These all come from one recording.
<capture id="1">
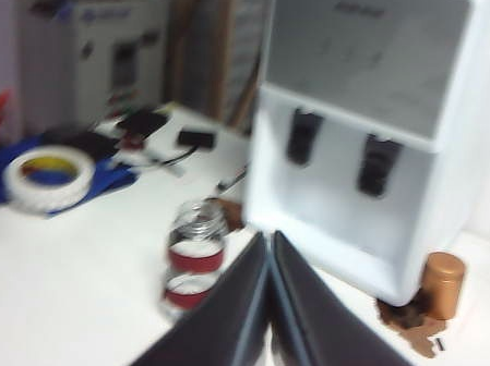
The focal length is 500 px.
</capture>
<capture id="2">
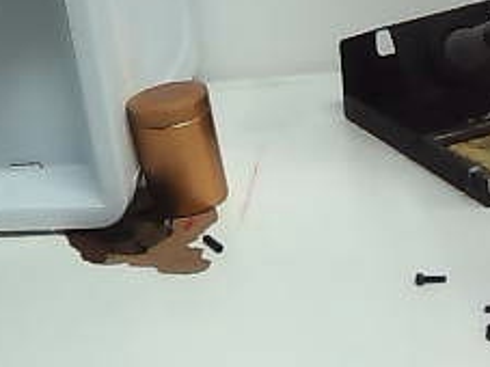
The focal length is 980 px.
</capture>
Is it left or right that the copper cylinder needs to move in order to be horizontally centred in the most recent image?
right

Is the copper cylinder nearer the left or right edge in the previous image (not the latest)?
right

